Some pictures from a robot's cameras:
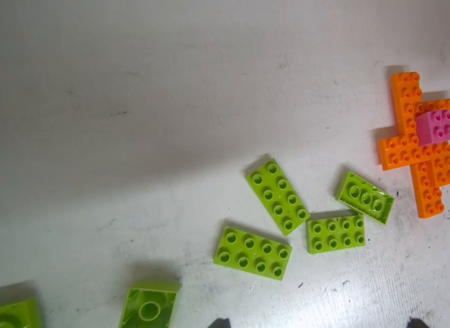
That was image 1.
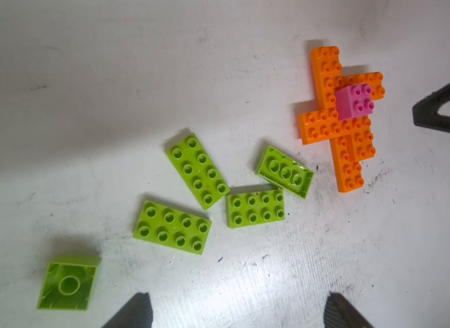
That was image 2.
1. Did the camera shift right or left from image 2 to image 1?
left
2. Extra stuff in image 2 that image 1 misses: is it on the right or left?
right
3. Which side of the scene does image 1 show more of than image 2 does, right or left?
left
